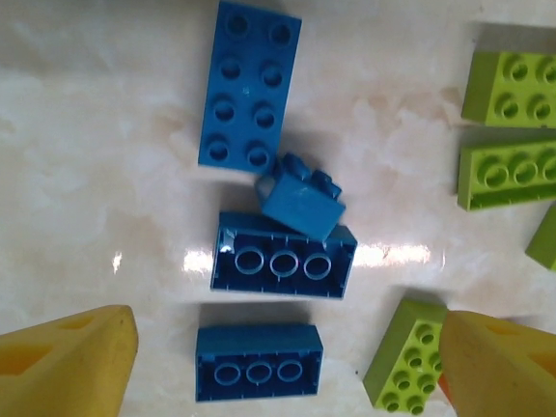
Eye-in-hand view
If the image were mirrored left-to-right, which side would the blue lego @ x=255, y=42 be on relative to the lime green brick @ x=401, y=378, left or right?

right

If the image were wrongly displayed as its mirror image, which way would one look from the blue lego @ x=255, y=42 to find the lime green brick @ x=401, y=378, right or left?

left

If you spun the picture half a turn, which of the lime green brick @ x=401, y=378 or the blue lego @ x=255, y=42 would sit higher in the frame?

the lime green brick

